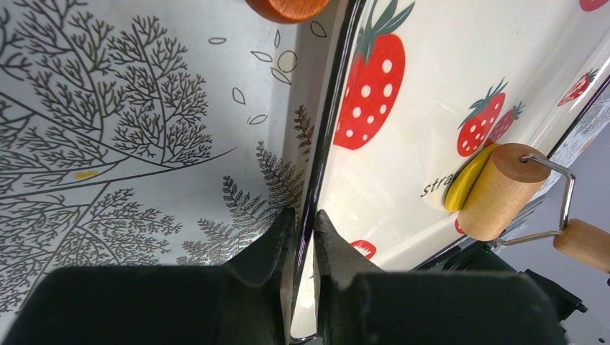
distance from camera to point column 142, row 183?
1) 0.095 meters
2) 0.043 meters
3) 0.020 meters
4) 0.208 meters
1) 0.095 meters
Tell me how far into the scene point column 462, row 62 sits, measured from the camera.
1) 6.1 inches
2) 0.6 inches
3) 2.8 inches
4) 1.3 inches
1) 6.1 inches
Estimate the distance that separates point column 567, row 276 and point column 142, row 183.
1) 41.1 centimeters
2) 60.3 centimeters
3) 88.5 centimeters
3) 88.5 centimeters
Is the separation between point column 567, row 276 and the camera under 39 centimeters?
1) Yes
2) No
2) No
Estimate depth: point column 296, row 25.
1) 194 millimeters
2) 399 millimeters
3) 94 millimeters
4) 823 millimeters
3) 94 millimeters
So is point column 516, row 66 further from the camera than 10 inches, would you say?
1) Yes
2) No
2) No
